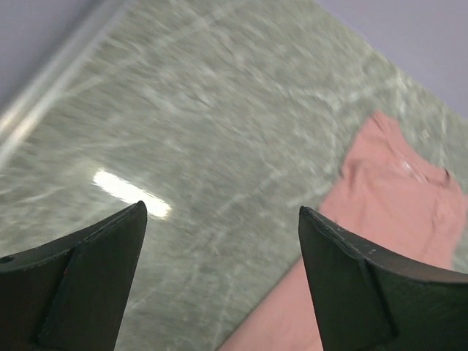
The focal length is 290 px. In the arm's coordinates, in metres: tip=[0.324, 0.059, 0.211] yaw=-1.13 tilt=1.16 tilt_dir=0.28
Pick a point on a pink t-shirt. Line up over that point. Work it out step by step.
Pink t-shirt: at (390, 197)
Going straight down, the gripper lands at: (169, 231)
Error right in the picture ≈ 0.335 m
Error up in the picture ≈ 0.062 m
Picture right, in the arm's axes = (cos(yaw), sin(yaw)) = (cos(-1.13), sin(-1.13)) = (0.427, -0.904)
Picture up, in the arm's axes = (-sin(yaw), cos(yaw)) = (0.904, 0.427)
Move = error right × picture right + error up × picture up = 0.335 × (0.427, -0.904) + 0.062 × (0.904, 0.427) = (0.199, -0.276) m
New position = tip + move = (0.324, 0.059) + (0.199, -0.276) = (0.523, -0.217) m
Distance to move = √(0.199² + (-0.276)²) = 0.340 m
Already lined up (within 0.02 m)? 0.340 ≥ 0.02, so no
